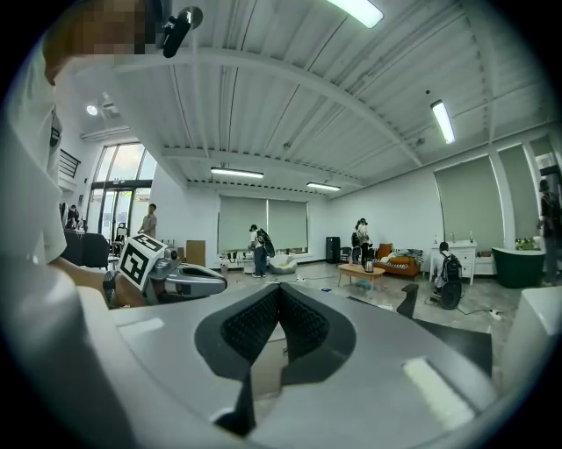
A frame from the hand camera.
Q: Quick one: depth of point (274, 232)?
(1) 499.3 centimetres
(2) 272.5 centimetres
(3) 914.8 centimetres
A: 1
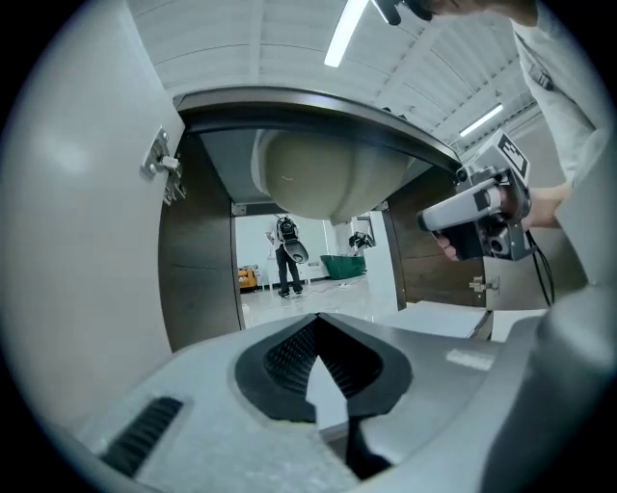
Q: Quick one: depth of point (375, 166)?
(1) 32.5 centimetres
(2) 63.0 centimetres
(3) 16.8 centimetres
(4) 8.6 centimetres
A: 1
